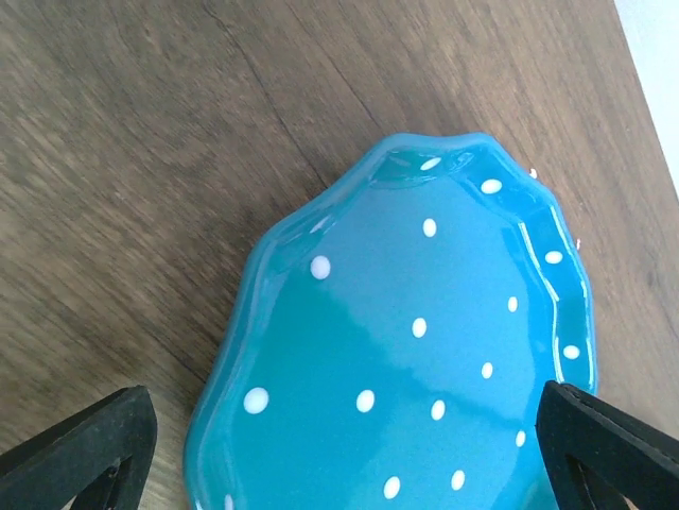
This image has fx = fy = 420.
How far does the teal plate located at <408, 312> sit to either side of the jaws, in mm?
24 right

What distance is the teal plate located at <408, 312> from the camera at, in mm? Just the number.
159

